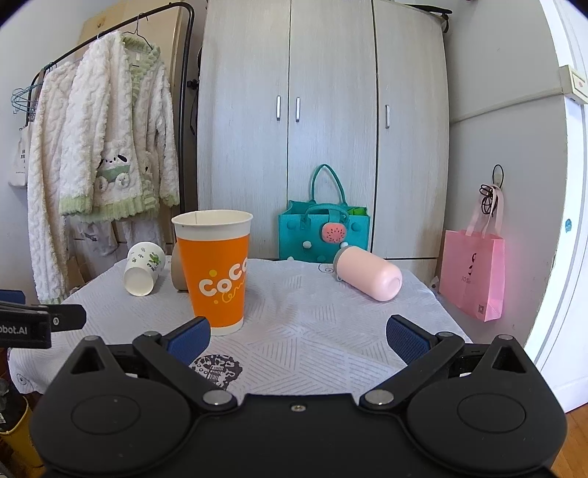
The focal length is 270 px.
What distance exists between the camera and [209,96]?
2.916 feet

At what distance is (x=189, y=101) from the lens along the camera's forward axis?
1119 mm

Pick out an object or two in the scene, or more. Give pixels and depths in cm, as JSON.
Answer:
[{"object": "wardrobe", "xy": [323, 110], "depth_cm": 93.4}, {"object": "pink bag", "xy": [472, 272], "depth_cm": 77.7}, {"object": "orange cup", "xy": [215, 279], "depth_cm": 27.4}, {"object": "teal felt bag", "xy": [323, 232], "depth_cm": 85.0}]

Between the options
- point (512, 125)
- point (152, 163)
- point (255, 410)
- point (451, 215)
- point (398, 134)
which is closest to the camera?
point (255, 410)

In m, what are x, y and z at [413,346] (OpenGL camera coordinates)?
(0.049, -0.037, -0.102)

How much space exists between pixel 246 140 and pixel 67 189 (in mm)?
656

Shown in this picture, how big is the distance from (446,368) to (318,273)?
43.0 cm

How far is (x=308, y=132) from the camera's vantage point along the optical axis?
3.144ft

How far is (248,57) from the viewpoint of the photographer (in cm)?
84.6

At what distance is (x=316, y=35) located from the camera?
0.826 meters

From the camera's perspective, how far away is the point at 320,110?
0.932m

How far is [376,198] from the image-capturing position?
1.050 m

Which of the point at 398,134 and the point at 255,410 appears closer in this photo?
the point at 255,410

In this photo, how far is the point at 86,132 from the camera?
0.517 meters

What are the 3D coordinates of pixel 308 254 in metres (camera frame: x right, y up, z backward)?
(0.040, 0.004, -0.903)

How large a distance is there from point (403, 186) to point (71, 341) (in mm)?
1143

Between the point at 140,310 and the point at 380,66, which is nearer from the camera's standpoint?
the point at 140,310

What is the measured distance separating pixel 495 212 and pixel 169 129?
1177mm
